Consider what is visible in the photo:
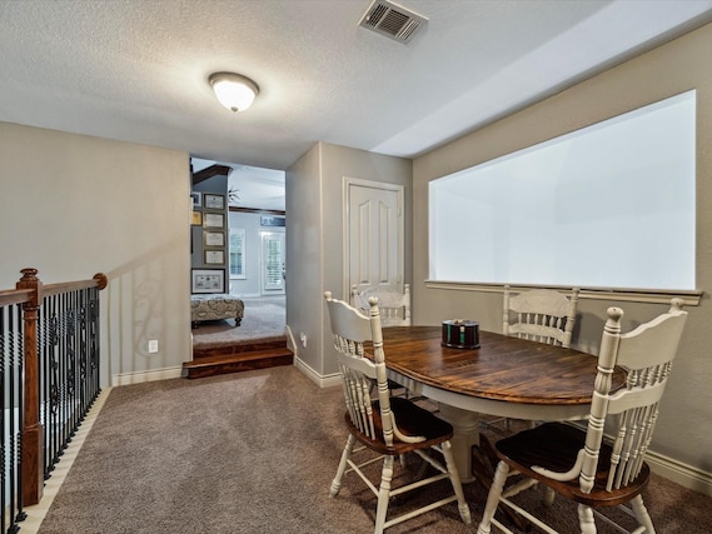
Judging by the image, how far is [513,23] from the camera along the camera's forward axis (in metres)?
1.79

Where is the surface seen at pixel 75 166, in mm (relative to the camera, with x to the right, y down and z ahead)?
(-2650, -948, 3319)

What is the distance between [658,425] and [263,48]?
3196 mm

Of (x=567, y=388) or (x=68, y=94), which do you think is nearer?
(x=567, y=388)

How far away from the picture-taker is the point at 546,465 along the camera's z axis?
1.25 metres

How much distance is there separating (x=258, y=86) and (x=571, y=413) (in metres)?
2.61

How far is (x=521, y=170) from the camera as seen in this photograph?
298 centimetres

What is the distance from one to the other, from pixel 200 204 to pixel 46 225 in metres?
4.25

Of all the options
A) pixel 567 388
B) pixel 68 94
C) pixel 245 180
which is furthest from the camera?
pixel 245 180

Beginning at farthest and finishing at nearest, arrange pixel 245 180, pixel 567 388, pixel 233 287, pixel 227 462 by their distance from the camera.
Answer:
pixel 233 287, pixel 245 180, pixel 227 462, pixel 567 388

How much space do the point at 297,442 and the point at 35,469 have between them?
1353 mm

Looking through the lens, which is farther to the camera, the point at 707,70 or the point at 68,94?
the point at 68,94

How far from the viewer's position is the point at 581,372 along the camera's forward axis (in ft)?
4.76

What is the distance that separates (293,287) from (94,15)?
114 inches

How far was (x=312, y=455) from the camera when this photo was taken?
2159 millimetres

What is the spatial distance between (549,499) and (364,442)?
0.99m

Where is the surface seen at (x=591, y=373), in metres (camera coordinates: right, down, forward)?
(1.00, 0.45, 1.43)

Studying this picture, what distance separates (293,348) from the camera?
4195 millimetres

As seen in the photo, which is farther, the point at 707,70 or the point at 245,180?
the point at 245,180

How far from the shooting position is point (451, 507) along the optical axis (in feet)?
5.53

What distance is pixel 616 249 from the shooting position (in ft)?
7.55

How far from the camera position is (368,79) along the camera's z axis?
7.66 feet

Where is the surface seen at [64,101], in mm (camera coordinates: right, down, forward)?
(-2222, -1261, 2678)
